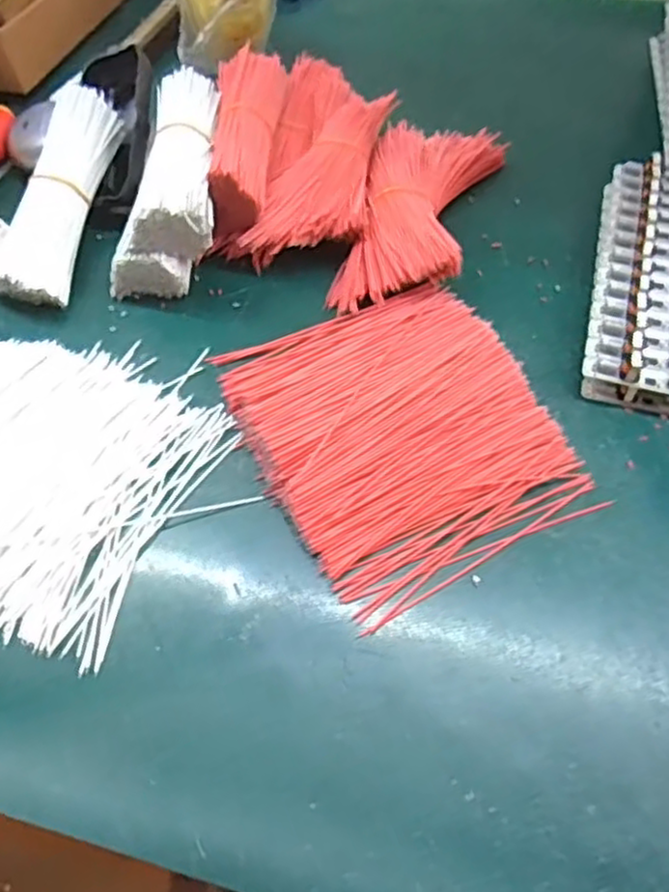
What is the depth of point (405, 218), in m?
0.446
